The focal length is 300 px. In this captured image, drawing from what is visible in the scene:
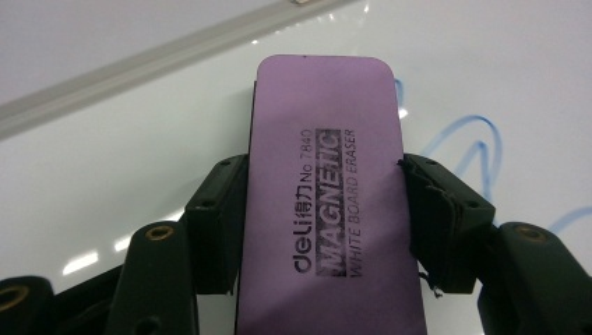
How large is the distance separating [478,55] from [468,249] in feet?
0.410

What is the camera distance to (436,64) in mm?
148

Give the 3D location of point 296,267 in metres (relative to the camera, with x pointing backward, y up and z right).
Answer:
(-0.077, -0.025, 0.000)

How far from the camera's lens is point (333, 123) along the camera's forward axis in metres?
0.093

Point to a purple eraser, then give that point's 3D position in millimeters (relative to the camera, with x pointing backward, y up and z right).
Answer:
(328, 196), at (-84, -8, 9)

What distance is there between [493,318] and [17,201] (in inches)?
6.40

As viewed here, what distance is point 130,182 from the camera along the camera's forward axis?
12.4 centimetres

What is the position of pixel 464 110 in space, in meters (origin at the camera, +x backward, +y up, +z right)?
(-0.139, 0.026, 0.077)

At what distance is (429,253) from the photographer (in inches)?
2.91

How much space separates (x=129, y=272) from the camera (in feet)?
0.173

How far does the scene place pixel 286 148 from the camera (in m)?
0.090

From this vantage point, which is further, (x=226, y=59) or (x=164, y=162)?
(x=226, y=59)

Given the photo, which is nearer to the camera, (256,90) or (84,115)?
(256,90)

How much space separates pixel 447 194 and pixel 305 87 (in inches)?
2.12

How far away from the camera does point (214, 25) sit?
154 mm

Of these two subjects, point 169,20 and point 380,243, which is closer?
point 380,243

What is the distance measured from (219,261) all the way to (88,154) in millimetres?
96

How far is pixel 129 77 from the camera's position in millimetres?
142
